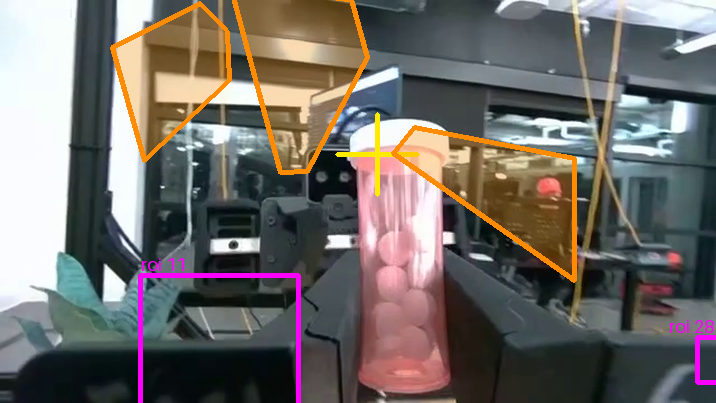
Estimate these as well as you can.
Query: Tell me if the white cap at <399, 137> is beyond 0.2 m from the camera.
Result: no
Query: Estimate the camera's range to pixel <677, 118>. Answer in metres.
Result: 3.80
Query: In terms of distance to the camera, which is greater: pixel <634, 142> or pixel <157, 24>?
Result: pixel <634, 142>
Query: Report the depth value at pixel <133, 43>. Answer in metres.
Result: 2.99
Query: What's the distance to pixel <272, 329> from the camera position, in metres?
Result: 0.06
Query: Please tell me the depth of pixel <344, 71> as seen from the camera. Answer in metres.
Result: 3.40
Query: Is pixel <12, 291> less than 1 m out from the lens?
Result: no
